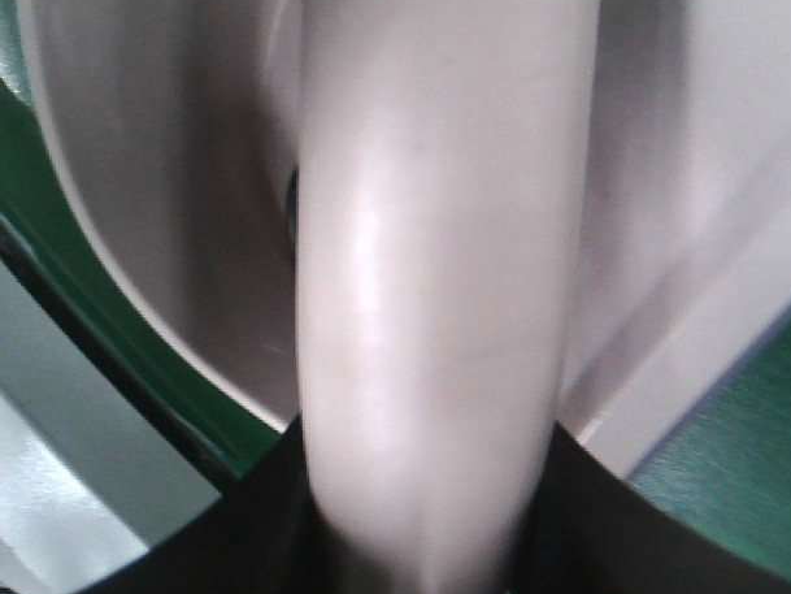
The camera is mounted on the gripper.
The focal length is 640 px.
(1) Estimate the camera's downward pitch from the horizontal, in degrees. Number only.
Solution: 61
